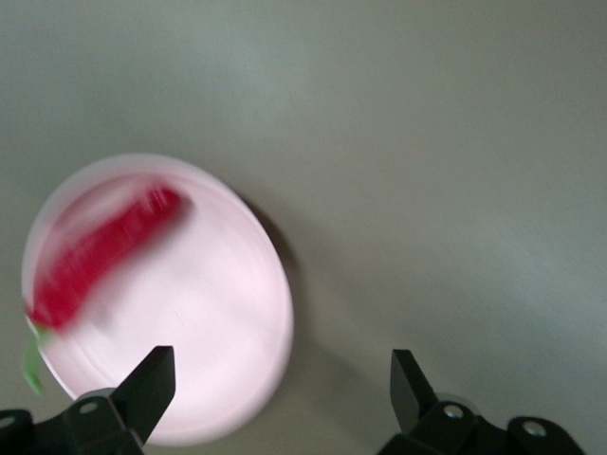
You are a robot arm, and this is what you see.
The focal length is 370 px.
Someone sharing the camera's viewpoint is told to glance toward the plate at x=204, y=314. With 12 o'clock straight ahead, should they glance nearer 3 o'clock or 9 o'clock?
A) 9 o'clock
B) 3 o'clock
A
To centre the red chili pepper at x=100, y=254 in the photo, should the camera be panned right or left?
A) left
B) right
A
